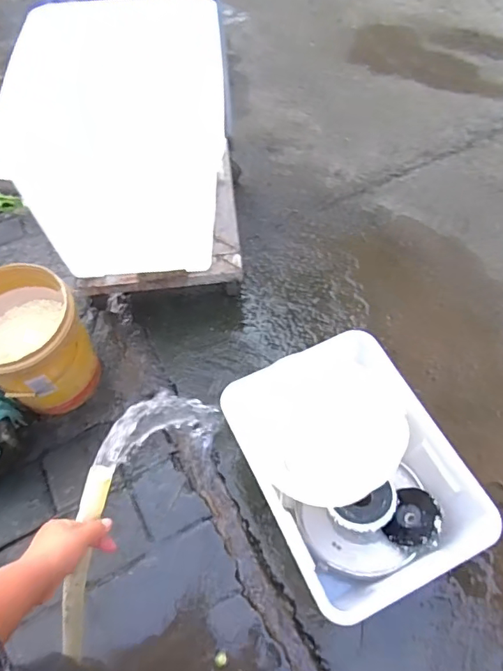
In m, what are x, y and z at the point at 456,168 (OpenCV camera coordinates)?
(0.677, -0.553, 1.636)

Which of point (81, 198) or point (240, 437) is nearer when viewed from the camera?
point (240, 437)

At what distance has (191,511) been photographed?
1.201m

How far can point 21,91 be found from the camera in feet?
3.705

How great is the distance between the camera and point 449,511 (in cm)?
102.1

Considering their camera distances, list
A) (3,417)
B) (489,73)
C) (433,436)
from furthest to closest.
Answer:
(489,73) → (3,417) → (433,436)

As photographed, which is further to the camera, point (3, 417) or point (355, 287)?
point (355, 287)

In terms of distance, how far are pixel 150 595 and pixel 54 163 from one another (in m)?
1.043

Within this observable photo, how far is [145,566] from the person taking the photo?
1.138 m

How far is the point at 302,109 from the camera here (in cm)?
185.7

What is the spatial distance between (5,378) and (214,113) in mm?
846

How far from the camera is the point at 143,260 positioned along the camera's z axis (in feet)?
4.396

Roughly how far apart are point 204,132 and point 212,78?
129 millimetres

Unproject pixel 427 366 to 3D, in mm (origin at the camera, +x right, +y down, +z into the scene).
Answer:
(486, 85, 1350)

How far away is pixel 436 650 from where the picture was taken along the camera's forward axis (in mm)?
1034

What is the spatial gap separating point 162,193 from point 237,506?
83.9 cm

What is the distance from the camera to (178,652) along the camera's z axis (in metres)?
1.085

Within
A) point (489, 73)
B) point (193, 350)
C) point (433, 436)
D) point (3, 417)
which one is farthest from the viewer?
point (489, 73)

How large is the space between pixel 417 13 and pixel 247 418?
1.954 metres

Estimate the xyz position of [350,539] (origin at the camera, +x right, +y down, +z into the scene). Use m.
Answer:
(0.226, 0.465, 1.101)

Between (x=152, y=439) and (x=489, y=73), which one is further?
(x=489, y=73)

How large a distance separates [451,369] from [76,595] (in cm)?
108.1

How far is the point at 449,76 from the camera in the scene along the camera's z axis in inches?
73.03
